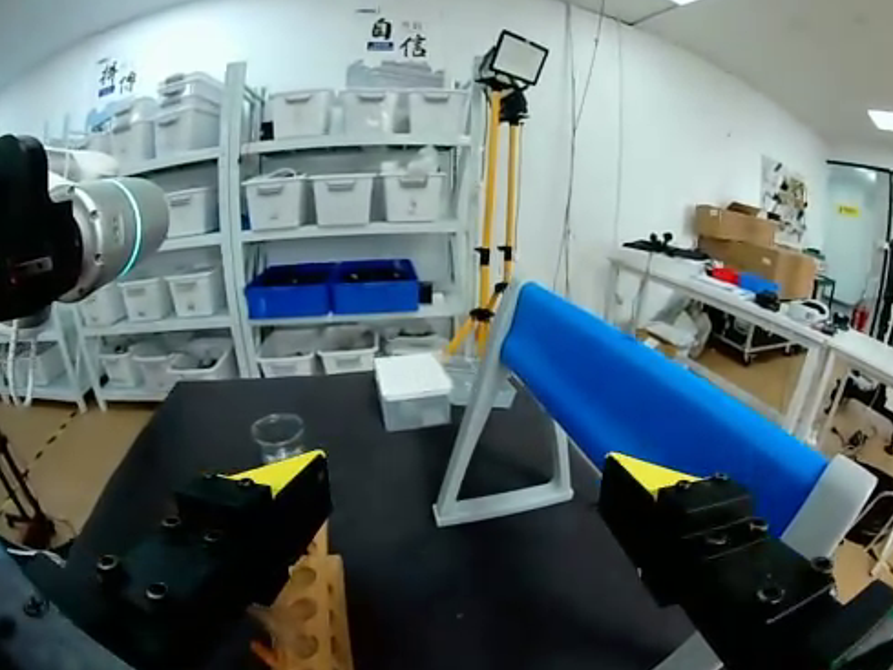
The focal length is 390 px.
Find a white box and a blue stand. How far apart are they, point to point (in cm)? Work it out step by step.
White box: at (413, 389), depth ≈ 54.9 cm
Blue stand: at (661, 398), depth ≈ 15.9 cm
Gap in the image plane ≈ 17.9 cm
Depth gap = 54.9 - 15.9 = 39.0 cm
Total distance = sqrt(gap in the image plane^2 + depth gap^2) = sqrt(17.9^2 + 39.0^2) = 42.9 cm
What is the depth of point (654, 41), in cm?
224.4
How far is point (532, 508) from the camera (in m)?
0.408
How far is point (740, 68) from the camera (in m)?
2.292
